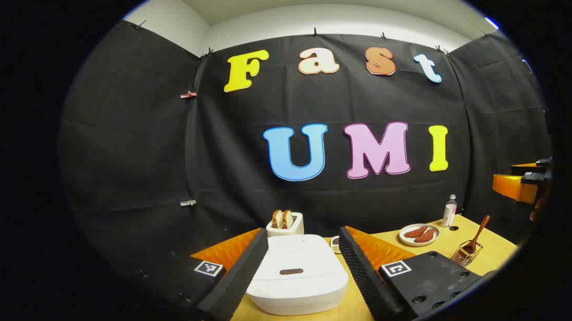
Between the point at (224, 258) and the point at (333, 144), the one that comes first in depth is the point at (224, 258).
The estimated depth of the point at (276, 62) from the camera is 81.8 centimetres.
The distance between the camera and the point at (300, 163) comes out to 82.2 centimetres.
The camera sees the point at (257, 179) at a depth of 85.4 centimetres.
